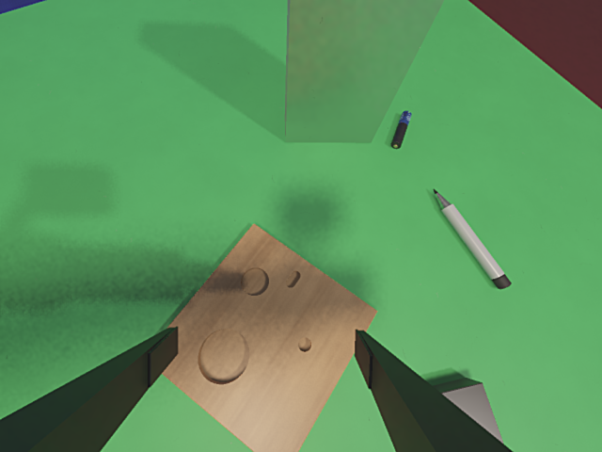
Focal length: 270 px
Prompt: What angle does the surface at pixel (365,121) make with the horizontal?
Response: ~90 deg

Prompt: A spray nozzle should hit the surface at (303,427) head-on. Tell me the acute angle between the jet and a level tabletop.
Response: ~90 deg

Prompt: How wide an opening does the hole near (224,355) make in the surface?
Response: ~37 mm

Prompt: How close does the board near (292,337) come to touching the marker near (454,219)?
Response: ~105 mm

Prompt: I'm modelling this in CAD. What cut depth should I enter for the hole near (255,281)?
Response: ~5 mm

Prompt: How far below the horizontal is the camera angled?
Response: ~70 deg

